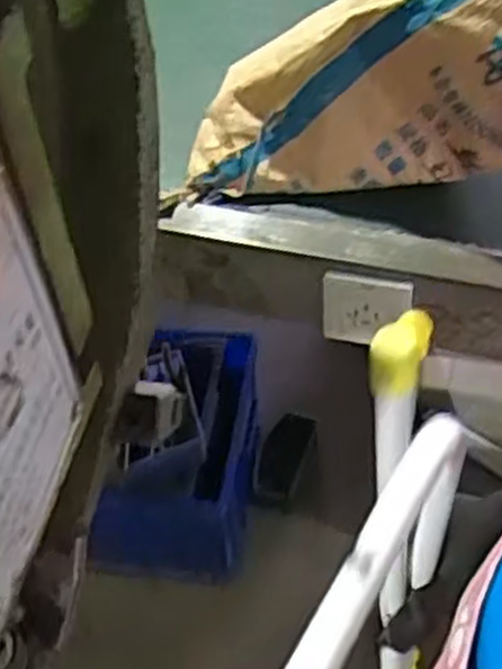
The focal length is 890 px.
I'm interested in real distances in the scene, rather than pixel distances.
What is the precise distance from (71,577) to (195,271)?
24.73 inches

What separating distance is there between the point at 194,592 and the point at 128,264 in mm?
1383

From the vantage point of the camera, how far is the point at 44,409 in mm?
252

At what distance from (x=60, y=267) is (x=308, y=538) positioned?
5.040ft

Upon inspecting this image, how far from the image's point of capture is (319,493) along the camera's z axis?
1.768 metres

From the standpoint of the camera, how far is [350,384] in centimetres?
183.4

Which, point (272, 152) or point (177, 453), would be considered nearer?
point (272, 152)

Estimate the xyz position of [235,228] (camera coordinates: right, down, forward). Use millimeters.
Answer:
(-15, -110, 936)

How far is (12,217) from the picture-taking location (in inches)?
8.55

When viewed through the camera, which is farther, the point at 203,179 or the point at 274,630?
the point at 274,630

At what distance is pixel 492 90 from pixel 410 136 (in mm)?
113

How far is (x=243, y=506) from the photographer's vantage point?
1.695 metres

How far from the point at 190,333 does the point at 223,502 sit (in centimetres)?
31.3

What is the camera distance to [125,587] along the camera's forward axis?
1.539 m

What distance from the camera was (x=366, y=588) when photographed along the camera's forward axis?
32.0 centimetres

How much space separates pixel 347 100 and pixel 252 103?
10.8cm

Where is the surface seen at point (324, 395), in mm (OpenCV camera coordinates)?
(150, 125, 1809)

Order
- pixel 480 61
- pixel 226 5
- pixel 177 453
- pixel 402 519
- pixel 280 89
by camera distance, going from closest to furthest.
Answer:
pixel 402 519 < pixel 480 61 < pixel 280 89 < pixel 226 5 < pixel 177 453

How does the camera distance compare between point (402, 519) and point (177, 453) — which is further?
point (177, 453)

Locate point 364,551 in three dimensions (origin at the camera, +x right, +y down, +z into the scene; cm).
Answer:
(4.2, 8.1, 32.9)

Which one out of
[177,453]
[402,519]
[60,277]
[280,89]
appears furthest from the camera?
[177,453]

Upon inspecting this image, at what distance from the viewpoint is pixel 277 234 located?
0.906m

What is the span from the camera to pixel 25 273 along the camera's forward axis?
0.750 ft
